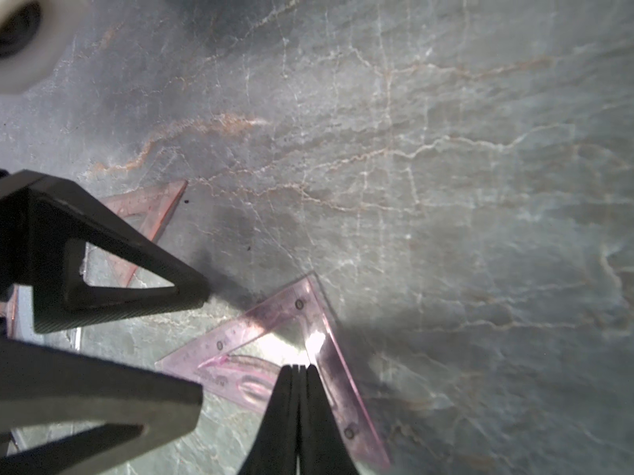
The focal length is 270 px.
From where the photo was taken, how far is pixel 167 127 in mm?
159

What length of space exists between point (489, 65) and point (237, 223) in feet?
0.377

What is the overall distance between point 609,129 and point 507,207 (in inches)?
1.17

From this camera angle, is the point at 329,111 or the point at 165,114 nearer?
the point at 329,111

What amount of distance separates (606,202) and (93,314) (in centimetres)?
18.5

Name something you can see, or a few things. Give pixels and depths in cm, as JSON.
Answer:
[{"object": "pink triangle", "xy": [274, 317], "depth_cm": 12.1}]

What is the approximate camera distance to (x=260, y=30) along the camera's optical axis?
0.131 m

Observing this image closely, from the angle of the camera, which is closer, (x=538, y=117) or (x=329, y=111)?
(x=538, y=117)

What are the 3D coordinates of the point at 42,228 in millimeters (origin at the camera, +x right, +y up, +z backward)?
(-107, 3, -94)

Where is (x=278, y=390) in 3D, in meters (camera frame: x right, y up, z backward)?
(-0.012, -0.042, -0.079)

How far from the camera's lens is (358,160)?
0.355 ft

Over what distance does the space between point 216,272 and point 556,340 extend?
133 millimetres

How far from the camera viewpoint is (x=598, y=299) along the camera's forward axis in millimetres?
80

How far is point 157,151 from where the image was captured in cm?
16.3

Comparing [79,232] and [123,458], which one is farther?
[79,232]

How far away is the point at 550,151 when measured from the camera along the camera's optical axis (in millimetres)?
85

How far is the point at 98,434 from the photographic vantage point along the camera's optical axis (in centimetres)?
7.4

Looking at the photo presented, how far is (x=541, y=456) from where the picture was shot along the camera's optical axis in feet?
0.274
